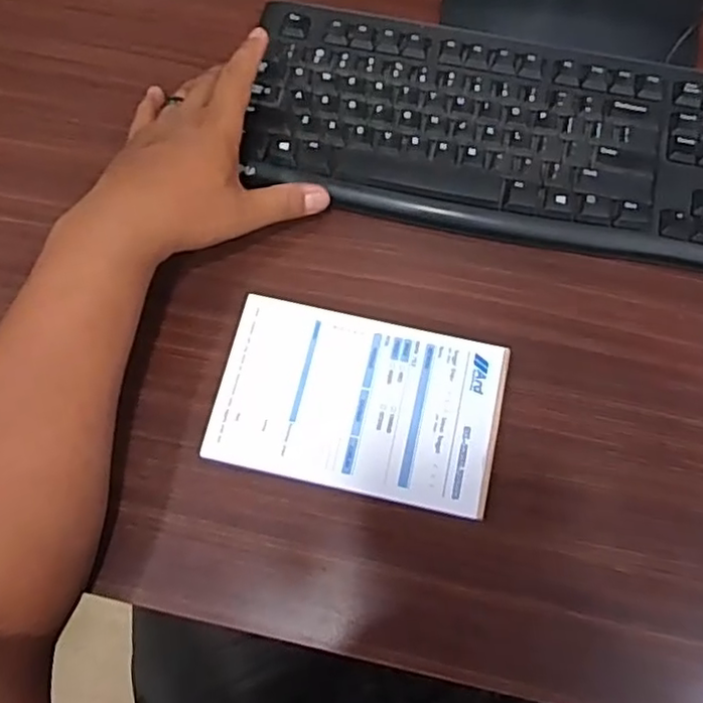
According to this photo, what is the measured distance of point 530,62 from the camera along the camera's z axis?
1.514 feet

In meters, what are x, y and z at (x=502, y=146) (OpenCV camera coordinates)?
(0.101, -0.137, 0.441)

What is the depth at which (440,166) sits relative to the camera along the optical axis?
0.44 metres

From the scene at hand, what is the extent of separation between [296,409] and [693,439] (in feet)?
0.79

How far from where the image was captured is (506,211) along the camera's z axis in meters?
0.43

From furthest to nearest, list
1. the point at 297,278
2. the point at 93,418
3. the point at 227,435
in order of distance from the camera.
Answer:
the point at 297,278, the point at 227,435, the point at 93,418

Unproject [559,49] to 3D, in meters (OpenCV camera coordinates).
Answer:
(0.146, -0.212, 0.464)

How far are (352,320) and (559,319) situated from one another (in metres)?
0.13

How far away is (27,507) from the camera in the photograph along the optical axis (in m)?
0.32

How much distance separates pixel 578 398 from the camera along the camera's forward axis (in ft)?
1.33

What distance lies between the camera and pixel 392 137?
445mm

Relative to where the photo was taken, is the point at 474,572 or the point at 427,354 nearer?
the point at 474,572

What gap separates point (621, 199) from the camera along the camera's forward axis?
1.399 ft

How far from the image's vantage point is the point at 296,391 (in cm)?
40.0

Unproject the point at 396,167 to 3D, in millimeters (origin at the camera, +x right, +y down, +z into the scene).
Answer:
(30, -123, 441)

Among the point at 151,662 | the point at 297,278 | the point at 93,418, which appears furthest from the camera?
the point at 151,662

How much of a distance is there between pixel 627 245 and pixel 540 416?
0.13 meters

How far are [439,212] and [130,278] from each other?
0.20m

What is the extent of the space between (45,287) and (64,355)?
0.128 ft

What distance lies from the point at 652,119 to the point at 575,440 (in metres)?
0.23

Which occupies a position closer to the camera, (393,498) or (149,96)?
(393,498)

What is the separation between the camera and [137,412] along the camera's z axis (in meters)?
0.40

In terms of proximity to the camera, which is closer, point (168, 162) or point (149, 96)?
point (168, 162)
